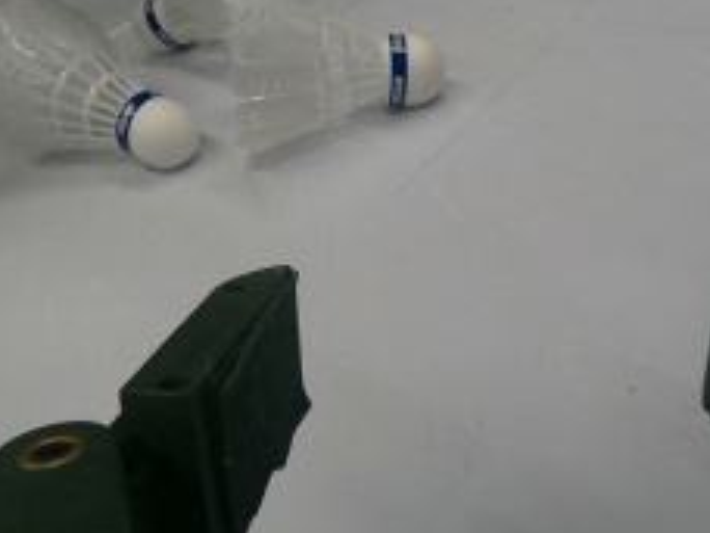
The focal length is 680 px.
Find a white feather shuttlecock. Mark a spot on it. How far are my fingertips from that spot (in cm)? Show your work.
Where the fingertips would meet: pixel (504, 335), depth ≈ 11.2 cm
White feather shuttlecock: pixel (316, 70), depth ≈ 23.3 cm
Forward = object depth - fingertip depth = 23.3 - 11.2 = 12.1 cm
Right of the fingertips ≈ -5.5 cm
Down from the fingertips ≈ -8.4 cm
Straight-line distance = sqrt(forward^2 + right^2 + down^2) = sqrt(12.1^2 + (-5.5)^2 + (-8.4)^2) = 15.7 cm
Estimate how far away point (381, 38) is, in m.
0.249
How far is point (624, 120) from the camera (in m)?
0.234
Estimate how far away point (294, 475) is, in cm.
15.4
